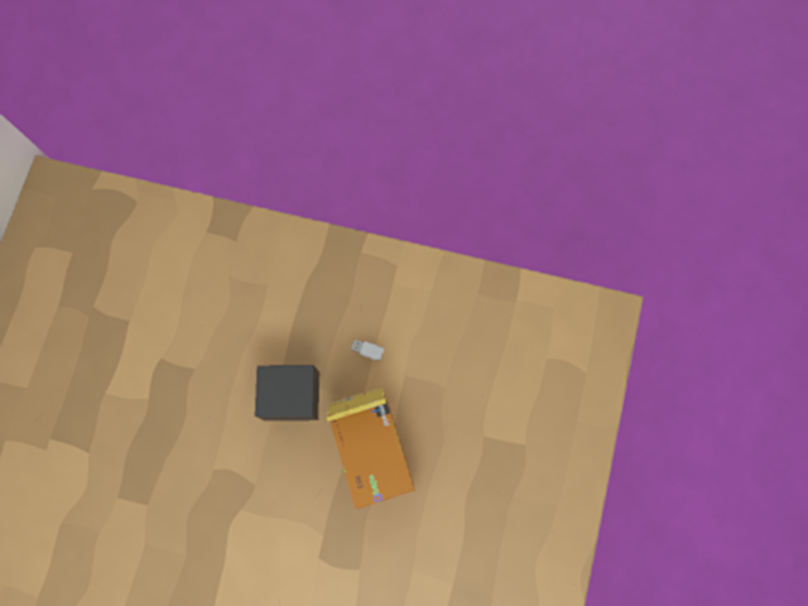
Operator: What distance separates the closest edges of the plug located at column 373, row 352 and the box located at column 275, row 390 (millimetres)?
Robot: 45
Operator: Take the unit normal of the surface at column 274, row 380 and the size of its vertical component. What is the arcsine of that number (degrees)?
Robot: 90
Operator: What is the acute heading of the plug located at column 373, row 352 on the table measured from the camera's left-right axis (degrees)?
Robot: 20
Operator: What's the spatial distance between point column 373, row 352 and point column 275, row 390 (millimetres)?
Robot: 121
